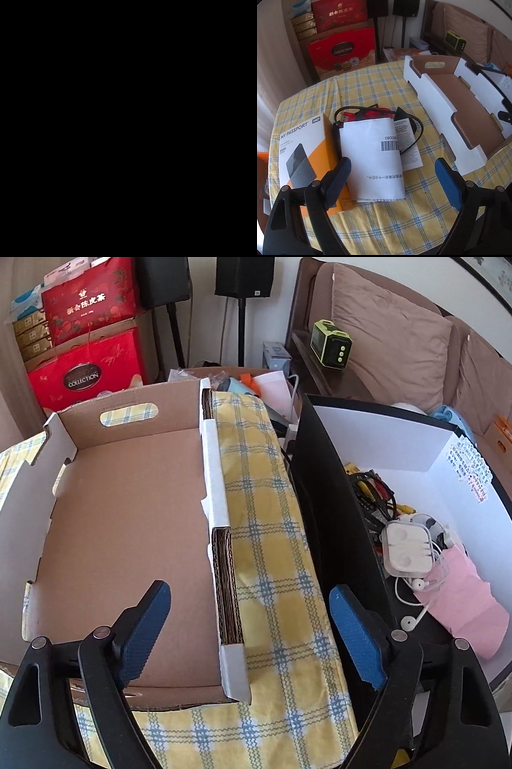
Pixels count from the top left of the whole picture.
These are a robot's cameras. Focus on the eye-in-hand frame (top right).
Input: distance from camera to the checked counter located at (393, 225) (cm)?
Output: 12.1 centimeters
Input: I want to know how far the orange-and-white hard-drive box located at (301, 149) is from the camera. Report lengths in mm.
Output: 139 millimeters
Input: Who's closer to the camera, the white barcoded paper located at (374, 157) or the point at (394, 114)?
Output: The white barcoded paper located at (374, 157)
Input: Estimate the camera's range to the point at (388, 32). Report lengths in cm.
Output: 78.0 centimeters
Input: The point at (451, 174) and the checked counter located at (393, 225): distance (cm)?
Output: 11.1 centimeters
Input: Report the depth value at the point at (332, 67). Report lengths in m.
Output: 0.538 meters
